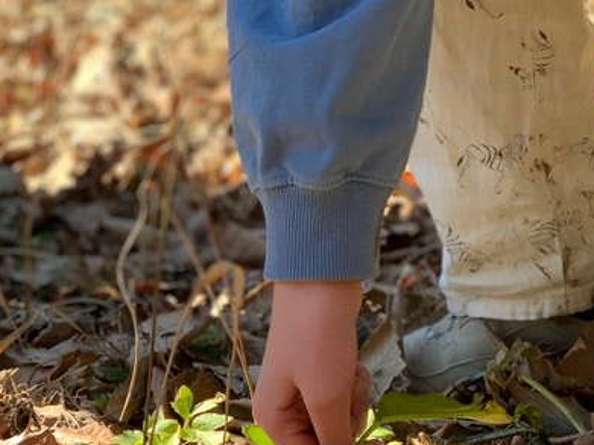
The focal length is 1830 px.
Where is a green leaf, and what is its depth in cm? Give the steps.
Location: (436, 409)
Edge pixels: (379, 406), (511, 416)
Size in pixels = √((511 − 379)² + (416 − 406)²) = 132 px
Actual size ≈ 7.6 cm
Depth = focal length × actual size ÷ size in pixels = 1830 × 7.6 ÷ 132 = 105.4 cm
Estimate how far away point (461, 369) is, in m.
1.184
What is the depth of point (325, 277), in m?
0.870
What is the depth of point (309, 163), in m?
0.867
